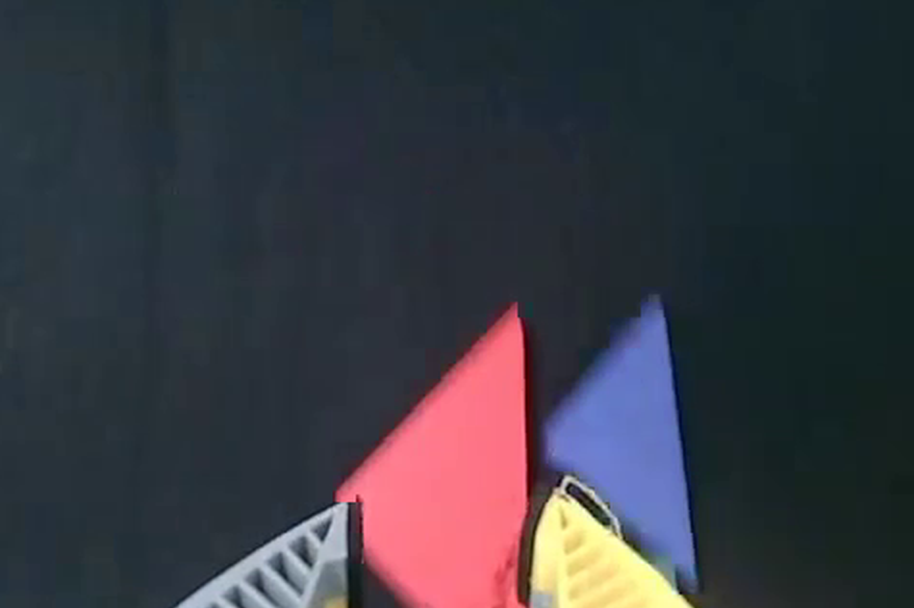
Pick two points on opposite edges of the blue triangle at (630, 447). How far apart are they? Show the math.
Physical span ≈ 3.3 cm
Edge pixels: (546, 458), (682, 441)
Span in the image = sqrt((682 - 546)^2 + (458 - 441)^2) = 137 px
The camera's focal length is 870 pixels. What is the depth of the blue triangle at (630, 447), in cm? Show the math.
Distance = focal length * physical span / span in the image = 870 * 3.3 / 137 = 21.0 cm
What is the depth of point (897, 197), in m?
0.224
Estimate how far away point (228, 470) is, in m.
0.221
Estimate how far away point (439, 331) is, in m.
0.227
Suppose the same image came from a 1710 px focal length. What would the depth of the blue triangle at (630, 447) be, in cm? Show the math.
Distance = focal length * physical span / span in the image = 1710 * 3.3 / 137 = 41.2 cm
